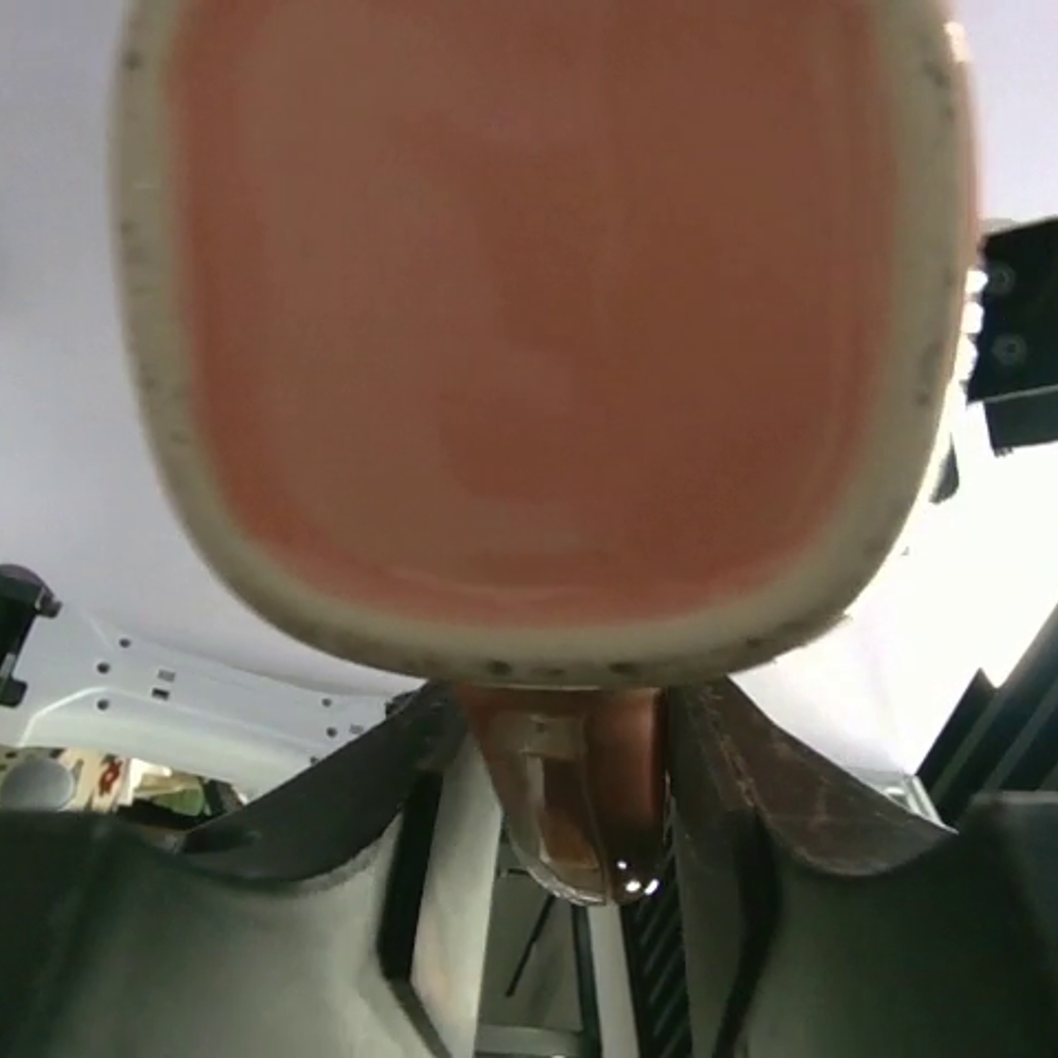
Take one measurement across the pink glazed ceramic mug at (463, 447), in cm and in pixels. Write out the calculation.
Real size ≈ 5.4 cm
Endpoints: (155, 447), (935, 447)
Size in the image = 935 - 155 = 780 px
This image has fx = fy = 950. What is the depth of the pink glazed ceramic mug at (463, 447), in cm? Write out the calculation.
Depth = focal length × real size / size in the image = 950 × 5.4 / 780 = 6.6 cm
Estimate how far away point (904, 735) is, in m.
0.997
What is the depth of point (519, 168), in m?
0.064
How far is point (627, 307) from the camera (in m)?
0.067
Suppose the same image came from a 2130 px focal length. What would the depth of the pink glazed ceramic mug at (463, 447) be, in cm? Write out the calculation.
Depth = focal length × real size / size in the image = 2130 × 5.4 / 780 = 14.7 cm
